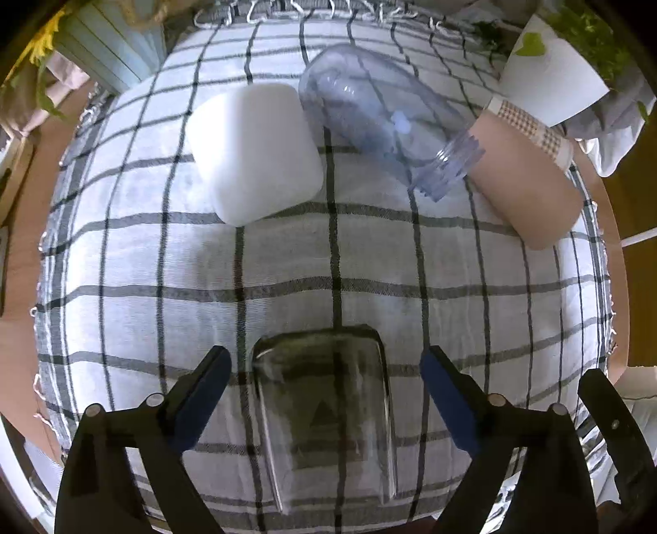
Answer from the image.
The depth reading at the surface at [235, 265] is 15cm.
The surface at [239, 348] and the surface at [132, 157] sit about 19cm from each other.
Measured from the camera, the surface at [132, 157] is 15cm away.
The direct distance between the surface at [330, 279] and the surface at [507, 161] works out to 15cm.
